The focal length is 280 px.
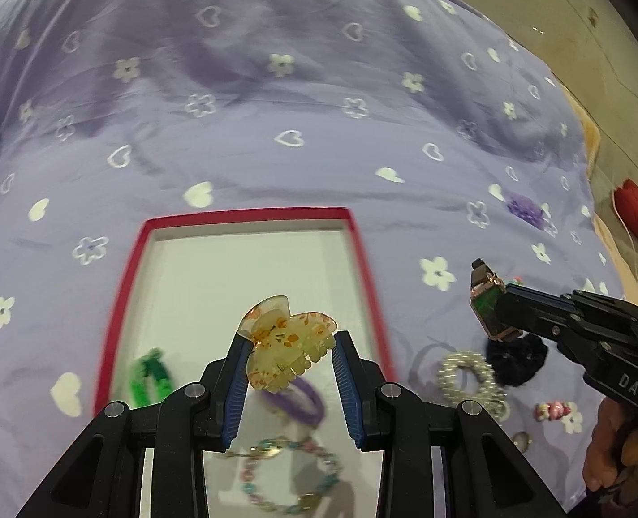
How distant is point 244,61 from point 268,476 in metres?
0.490

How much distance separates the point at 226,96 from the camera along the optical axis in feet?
1.144

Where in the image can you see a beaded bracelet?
(290, 477)

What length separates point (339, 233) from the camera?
29.1 cm

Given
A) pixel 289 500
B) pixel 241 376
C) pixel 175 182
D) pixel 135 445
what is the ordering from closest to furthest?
pixel 135 445 → pixel 241 376 → pixel 289 500 → pixel 175 182

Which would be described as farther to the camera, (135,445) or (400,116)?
(400,116)

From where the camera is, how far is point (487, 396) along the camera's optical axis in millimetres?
187

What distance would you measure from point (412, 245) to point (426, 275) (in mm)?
40

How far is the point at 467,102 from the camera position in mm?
430

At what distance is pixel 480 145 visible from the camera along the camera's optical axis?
475 mm

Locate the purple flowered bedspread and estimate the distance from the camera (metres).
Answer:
[304, 130], 0.369 metres

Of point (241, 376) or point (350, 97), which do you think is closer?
point (241, 376)

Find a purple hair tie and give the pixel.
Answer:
[300,401]

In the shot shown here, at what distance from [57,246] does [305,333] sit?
1.021ft

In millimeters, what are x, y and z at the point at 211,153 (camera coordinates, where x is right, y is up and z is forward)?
(-137, 140, 325)

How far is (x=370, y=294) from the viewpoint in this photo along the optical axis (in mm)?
220

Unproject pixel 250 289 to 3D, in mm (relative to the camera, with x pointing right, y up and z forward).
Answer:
(-60, -27, 238)

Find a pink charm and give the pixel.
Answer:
[550, 410]

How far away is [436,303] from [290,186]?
20.9 centimetres

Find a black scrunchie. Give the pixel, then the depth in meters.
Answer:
[517,361], 0.207 meters

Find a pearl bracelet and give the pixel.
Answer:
(472, 379)

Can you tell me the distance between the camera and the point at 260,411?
0.562 feet

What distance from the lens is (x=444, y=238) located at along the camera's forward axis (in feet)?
1.019
